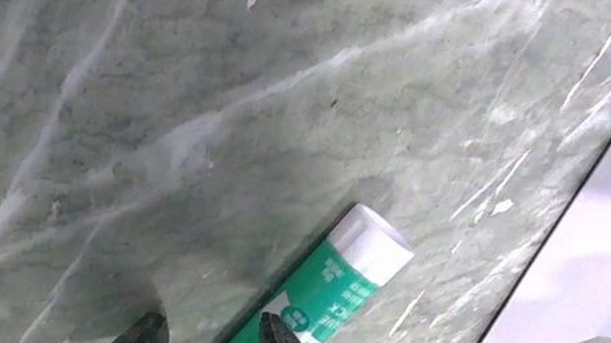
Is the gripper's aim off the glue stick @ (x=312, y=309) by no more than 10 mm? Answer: no
